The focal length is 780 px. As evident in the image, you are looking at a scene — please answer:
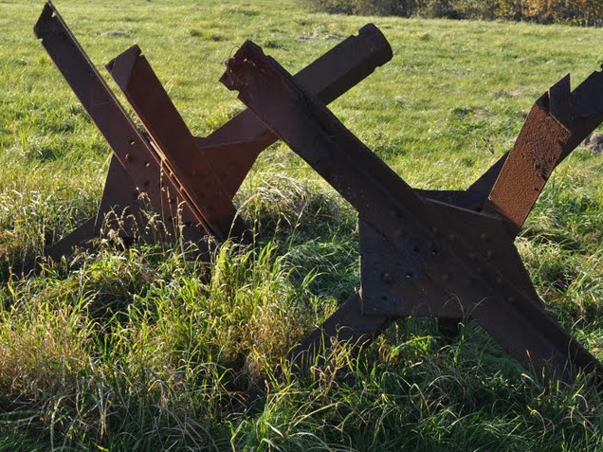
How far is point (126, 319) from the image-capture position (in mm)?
4074

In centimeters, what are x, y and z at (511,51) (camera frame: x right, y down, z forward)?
(421, -351, 1541)

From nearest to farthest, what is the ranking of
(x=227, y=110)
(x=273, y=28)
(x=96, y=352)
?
(x=96, y=352), (x=227, y=110), (x=273, y=28)

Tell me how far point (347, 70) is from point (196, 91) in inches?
308

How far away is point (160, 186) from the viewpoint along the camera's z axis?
4.01 meters

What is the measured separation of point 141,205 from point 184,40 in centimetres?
1149

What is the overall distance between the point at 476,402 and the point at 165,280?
1731 mm

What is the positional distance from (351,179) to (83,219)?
2.58 m

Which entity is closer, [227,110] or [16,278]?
[16,278]

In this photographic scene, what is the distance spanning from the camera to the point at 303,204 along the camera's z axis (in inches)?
202

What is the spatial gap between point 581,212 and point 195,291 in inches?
121

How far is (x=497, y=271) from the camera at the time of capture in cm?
298

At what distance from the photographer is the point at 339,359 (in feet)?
10.1

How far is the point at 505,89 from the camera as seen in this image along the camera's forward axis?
39.1 ft

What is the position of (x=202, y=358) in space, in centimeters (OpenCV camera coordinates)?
(-42, 57, 345)

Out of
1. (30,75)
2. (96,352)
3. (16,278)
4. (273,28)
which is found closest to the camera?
(96,352)

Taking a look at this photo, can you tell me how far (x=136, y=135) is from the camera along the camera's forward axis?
13.1 feet

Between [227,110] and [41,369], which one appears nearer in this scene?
[41,369]

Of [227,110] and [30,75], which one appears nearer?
[227,110]

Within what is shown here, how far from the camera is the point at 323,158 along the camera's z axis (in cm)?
286

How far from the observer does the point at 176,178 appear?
12.6ft

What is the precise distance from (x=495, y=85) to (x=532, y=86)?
0.58m

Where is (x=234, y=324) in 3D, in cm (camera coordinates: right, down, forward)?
(-29, 43, 352)
